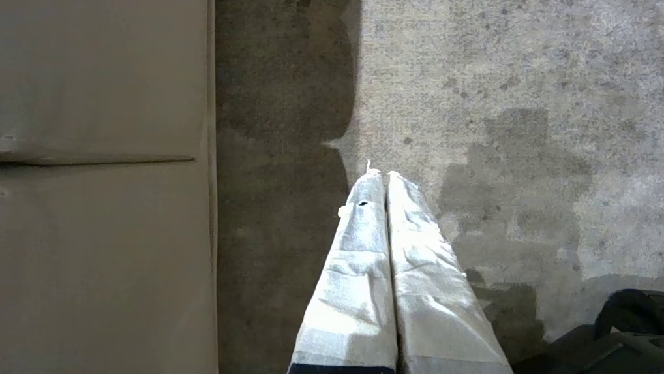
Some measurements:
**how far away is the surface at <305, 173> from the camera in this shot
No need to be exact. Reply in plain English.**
Estimated at 0.54 m.

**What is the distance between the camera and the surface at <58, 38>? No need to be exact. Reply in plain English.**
About 0.17 m.

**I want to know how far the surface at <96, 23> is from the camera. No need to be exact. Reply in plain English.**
0.20 m, roughly.

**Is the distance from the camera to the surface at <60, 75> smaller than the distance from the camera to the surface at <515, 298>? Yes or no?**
Yes

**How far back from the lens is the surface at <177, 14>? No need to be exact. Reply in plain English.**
The depth is 0.29 m.

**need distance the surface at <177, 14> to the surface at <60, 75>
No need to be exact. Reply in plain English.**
Approximately 0.13 m.

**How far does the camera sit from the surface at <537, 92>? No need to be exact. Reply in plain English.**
Roughly 0.51 m from the viewpoint.

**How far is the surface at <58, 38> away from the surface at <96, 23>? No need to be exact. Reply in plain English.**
0.03 m

